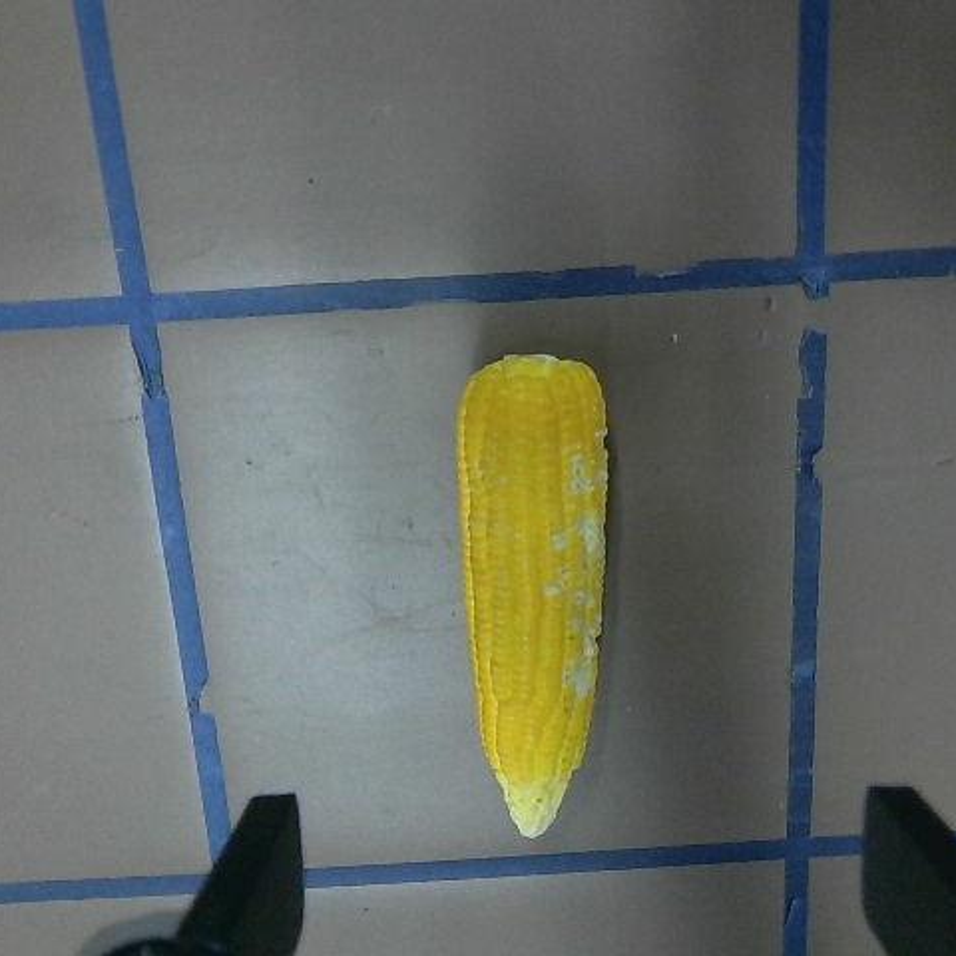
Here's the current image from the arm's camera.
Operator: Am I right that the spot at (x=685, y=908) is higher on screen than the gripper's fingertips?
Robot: no
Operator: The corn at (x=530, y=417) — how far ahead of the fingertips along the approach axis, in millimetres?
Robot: 139
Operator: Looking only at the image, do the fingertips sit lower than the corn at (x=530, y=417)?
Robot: yes
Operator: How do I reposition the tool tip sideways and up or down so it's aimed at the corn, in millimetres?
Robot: 4 to the left and 64 up
